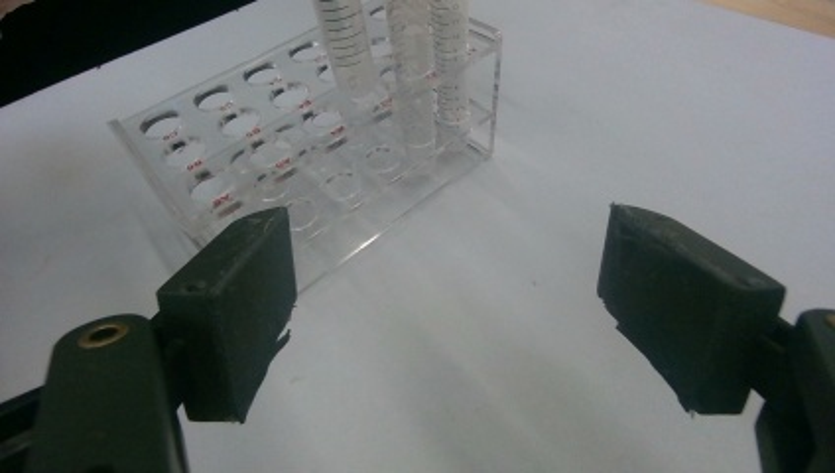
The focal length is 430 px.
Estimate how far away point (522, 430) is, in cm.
15.9
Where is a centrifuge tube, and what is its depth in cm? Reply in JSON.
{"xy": [339, 40], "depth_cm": 15.5}
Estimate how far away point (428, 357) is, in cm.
17.9
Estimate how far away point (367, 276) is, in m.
0.206
